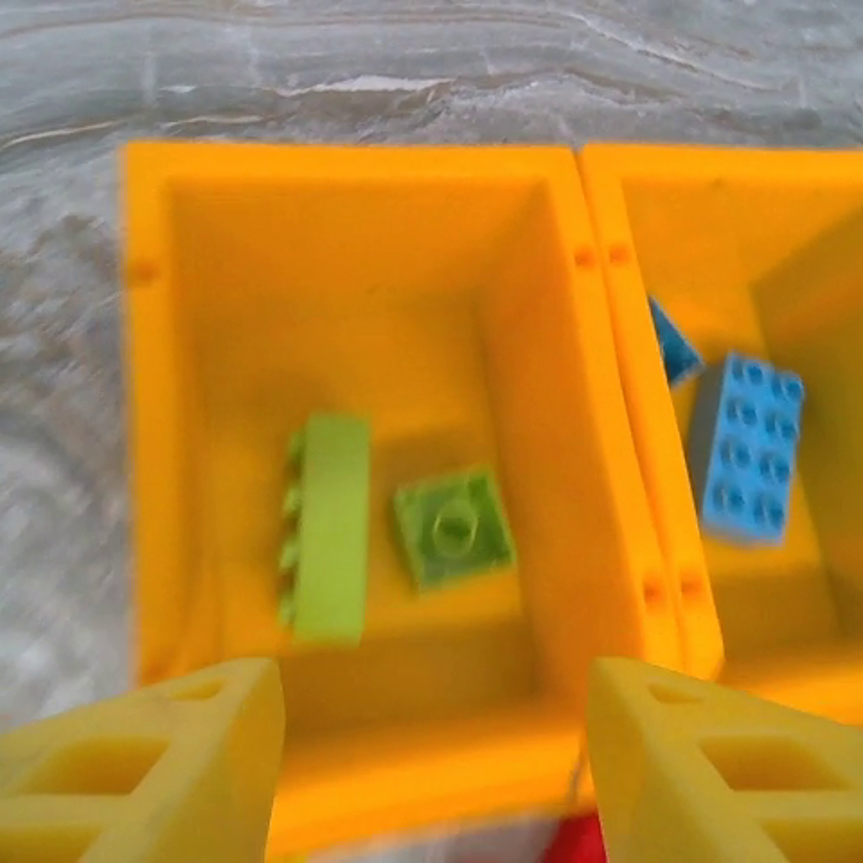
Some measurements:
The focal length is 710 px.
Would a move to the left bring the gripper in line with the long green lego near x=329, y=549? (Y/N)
Y.
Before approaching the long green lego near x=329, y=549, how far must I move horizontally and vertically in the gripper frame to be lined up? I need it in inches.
left 1.1, down 1.7
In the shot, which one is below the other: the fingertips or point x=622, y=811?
Point x=622, y=811.
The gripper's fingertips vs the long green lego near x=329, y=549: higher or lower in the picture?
Lower.
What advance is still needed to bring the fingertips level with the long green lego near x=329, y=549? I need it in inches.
3.7
